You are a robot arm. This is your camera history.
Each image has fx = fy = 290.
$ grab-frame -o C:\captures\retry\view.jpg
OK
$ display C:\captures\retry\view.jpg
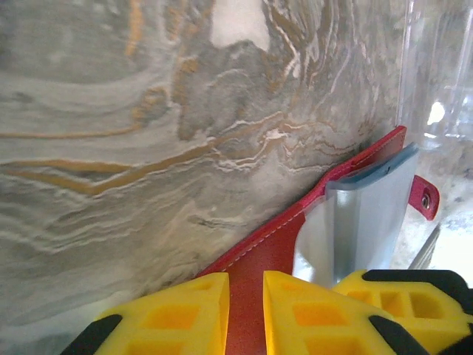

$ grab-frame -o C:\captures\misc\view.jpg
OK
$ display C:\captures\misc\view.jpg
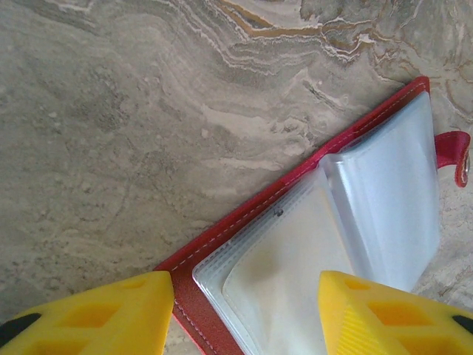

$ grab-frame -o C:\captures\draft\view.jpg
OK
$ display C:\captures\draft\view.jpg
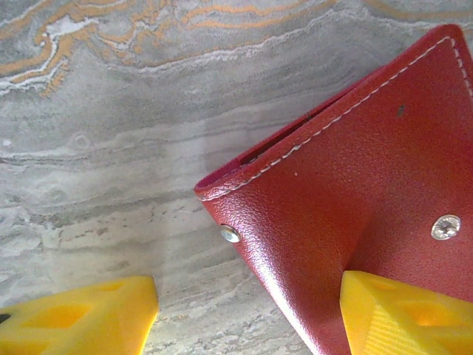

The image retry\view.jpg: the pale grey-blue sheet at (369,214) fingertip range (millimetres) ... 75
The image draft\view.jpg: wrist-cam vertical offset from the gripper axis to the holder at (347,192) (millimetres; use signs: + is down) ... -34
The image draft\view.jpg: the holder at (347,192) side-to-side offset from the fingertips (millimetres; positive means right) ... 28
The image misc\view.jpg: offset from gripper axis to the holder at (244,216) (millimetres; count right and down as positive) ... [0, -13]
